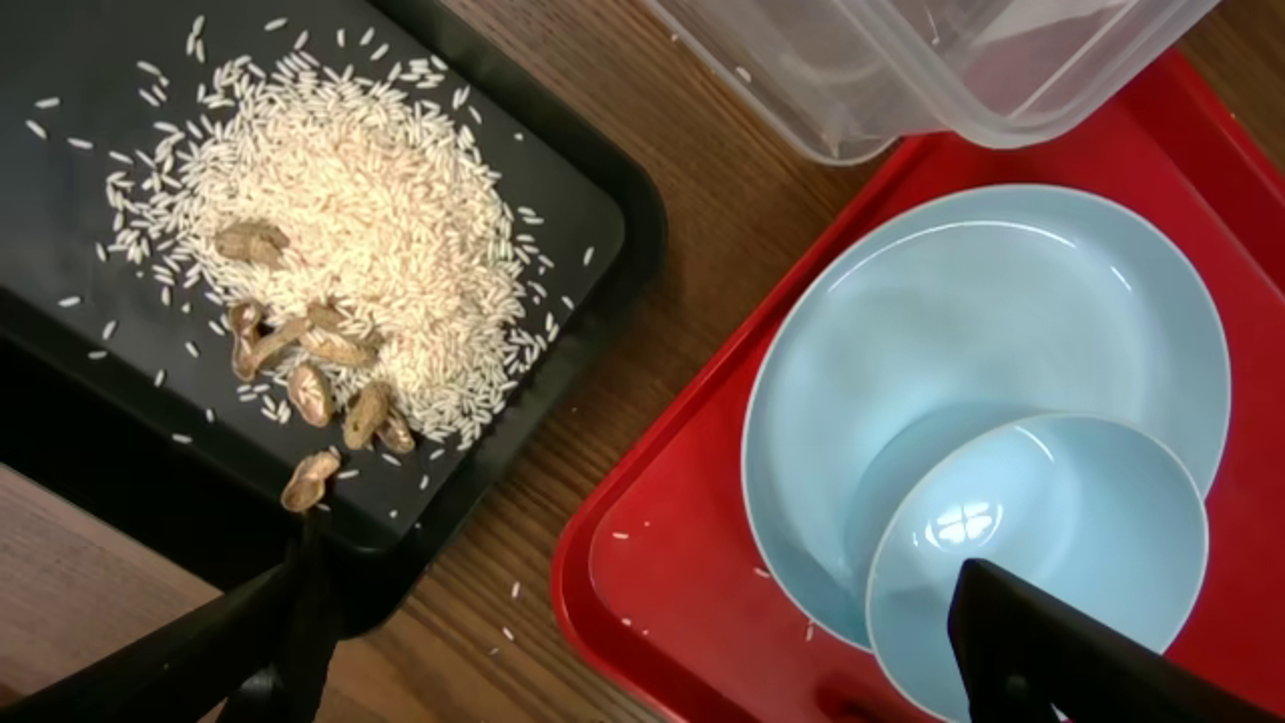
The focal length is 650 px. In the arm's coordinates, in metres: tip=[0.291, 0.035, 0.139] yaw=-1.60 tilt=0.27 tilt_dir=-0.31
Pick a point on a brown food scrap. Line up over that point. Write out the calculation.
Brown food scrap: pixel (368, 412)
Where the gripper would land: (609, 375)
Error right in the picture ~ -0.085 m
Error up in the picture ~ -0.010 m
Picture right, in the arm's axes = (cos(yaw), sin(yaw)) = (cos(-1.60), sin(-1.60)) = (-0.029, -1.000)
Picture up, in the arm's axes = (-sin(yaw), cos(yaw)) = (1.000, -0.029)
Move = error right * picture right + error up * picture up = -0.085 * (-0.029, -1.000) + (-0.010) * (1.000, -0.029) = (-0.008, 0.085) m
Target = tip + move = (0.291, 0.035) + (-0.008, 0.085) = (0.283, 0.120) m
Distance to move = sqrt((-0.008)**2 + 0.085**2) = 0.085 m
Lined up before moving (within 0.02 m)? 0.085 >= 0.02, so no
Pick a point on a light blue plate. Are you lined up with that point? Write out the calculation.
Light blue plate: pixel (1014, 300)
Where the gripper would land: (609, 375)
Error right in the picture ~ 0.153 m
Error up in the picture ~ 0.029 m
Picture right, in the arm's axes = (cos(yaw), sin(yaw)) = (cos(-1.60), sin(-1.60)) = (-0.029, -1.000)
Picture up, in the arm's axes = (-sin(yaw), cos(yaw)) = (1.000, -0.029)
Move = error right * picture right + error up * picture up = 0.153 * (-0.029, -1.000) + 0.029 * (1.000, -0.029) = (0.025, -0.154) m
Target = tip + move = (0.291, 0.035) + (0.025, -0.154) = (0.316, -0.119) m
Distance to move = sqrt(0.025**2 + (-0.154)**2) = 0.156 m
Lined up (within 0.02 m)? 0.156 >= 0.02, so no
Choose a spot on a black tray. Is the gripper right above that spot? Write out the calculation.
Black tray: pixel (185, 501)
Where the gripper would land: (609, 375)
Error right in the picture ~ -0.147 m
Error up in the picture ~ -0.040 m
Picture right, in the arm's axes = (cos(yaw), sin(yaw)) = (cos(-1.60), sin(-1.60)) = (-0.029, -1.000)
Picture up, in the arm's axes = (-sin(yaw), cos(yaw)) = (1.000, -0.029)
Move = error right * picture right + error up * picture up = -0.147 * (-0.029, -1.000) + (-0.040) * (1.000, -0.029) = (-0.036, 0.148) m
Target = tip + move = (0.291, 0.035) + (-0.036, 0.148) = (0.255, 0.183) m
Distance to move = sqrt((-0.036)**2 + 0.148**2) = 0.152 m
Lined up (within 0.02 m)? 0.152 >= 0.02, so no
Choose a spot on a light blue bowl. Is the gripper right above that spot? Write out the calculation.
Light blue bowl: pixel (1065, 499)
Where the gripper would land: (609, 375)
Error right in the picture ~ 0.186 m
Error up in the picture ~ -0.051 m
Picture right, in the arm's axes = (cos(yaw), sin(yaw)) = (cos(-1.60), sin(-1.60)) = (-0.029, -1.000)
Picture up, in the arm's axes = (-sin(yaw), cos(yaw)) = (1.000, -0.029)
Move = error right * picture right + error up * picture up = 0.186 * (-0.029, -1.000) + (-0.051) * (1.000, -0.029) = (-0.056, -0.185) m
Target = tip + move = (0.291, 0.035) + (-0.056, -0.185) = (0.235, -0.150) m
Distance to move = sqrt((-0.056)**2 + (-0.185)**2) = 0.193 m
Lined up (within 0.02 m)? 0.193 >= 0.02, so no
